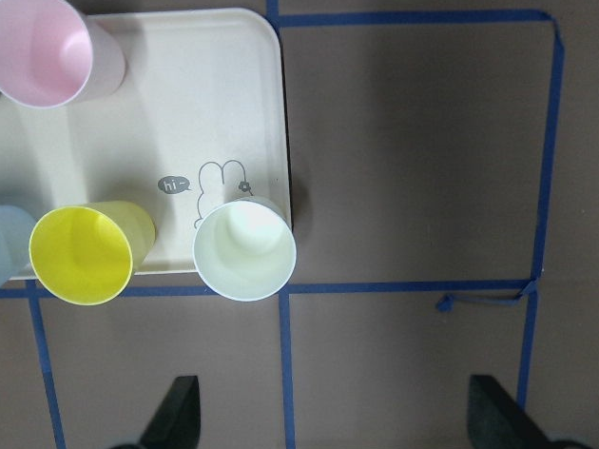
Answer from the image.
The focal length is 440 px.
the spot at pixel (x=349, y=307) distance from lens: 42.6 cm.
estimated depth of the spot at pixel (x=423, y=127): 38.4 cm.
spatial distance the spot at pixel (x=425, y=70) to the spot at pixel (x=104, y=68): 25.3 cm.
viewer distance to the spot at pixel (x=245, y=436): 46.3 cm.
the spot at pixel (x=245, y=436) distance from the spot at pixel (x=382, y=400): 14.8 cm.
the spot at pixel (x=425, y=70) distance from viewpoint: 37.2 cm.
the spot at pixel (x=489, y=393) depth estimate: 13.0 cm.
